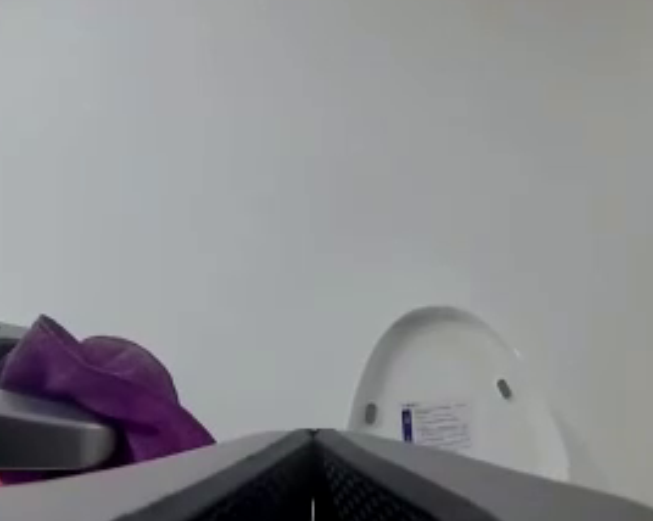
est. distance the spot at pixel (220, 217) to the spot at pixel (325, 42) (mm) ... 485
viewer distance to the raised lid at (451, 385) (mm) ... 646
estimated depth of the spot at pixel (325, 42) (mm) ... 787
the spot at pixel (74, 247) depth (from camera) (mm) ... 707
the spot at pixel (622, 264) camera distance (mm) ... 816
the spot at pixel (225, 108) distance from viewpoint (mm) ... 757
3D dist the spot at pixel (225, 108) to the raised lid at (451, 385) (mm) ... 736
